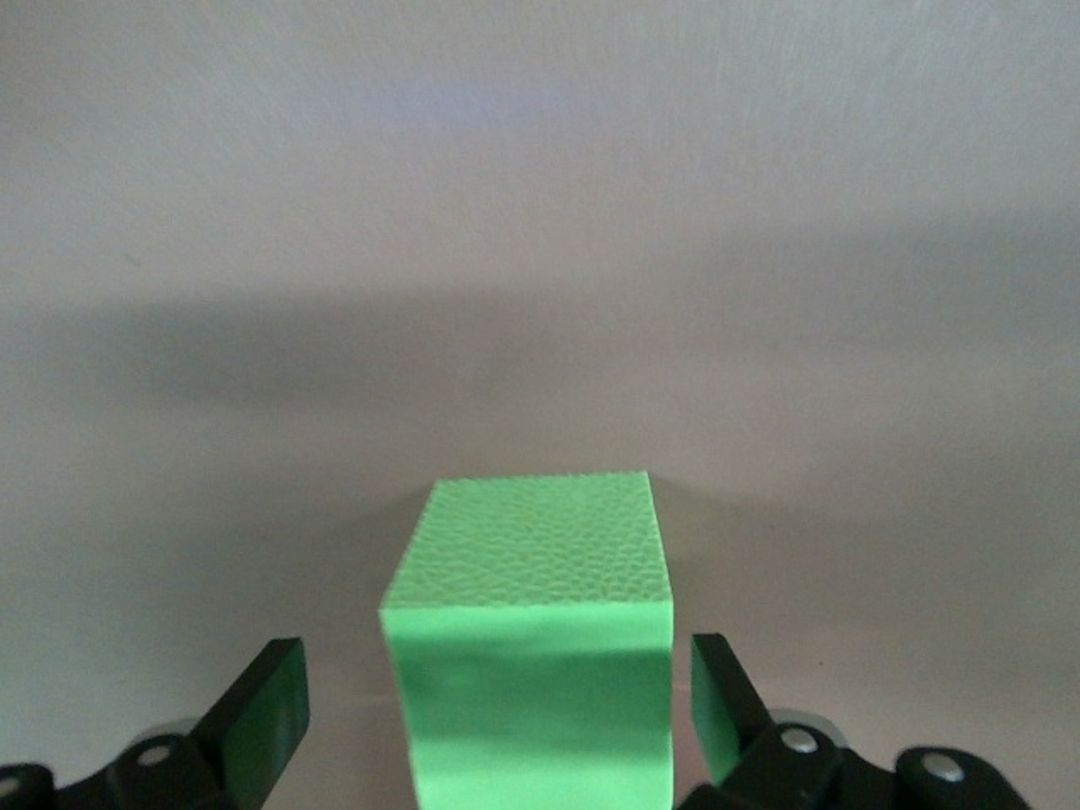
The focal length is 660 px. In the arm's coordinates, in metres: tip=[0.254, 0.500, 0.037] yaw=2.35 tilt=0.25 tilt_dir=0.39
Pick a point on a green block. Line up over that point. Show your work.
Green block: pixel (530, 648)
Where the gripper would land: (500, 645)
Gap right in the picture ≈ 0.010 m
Gap up in the picture ≈ 0.021 m
Picture right, in the arm's axes = (cos(yaw), sin(yaw)) = (cos(2.35), sin(2.35)) = (-0.703, 0.711)
Picture up, in the arm's axes = (-sin(yaw), cos(yaw)) = (-0.711, -0.703)
Move = gap right · picture right + gap up · picture up = 0.010 · (-0.703, 0.711) + 0.021 · (-0.711, -0.703) = (-0.022, -0.008) m
Goal = tip + move = (0.254, 0.500) + (-0.022, -0.008) = (0.232, 0.492) m
Length of the move = √((-0.022)² + (-0.008)²) = 0.023 m
Lined up already (within 0.02 m)? 0.023 ≥ 0.02, so no
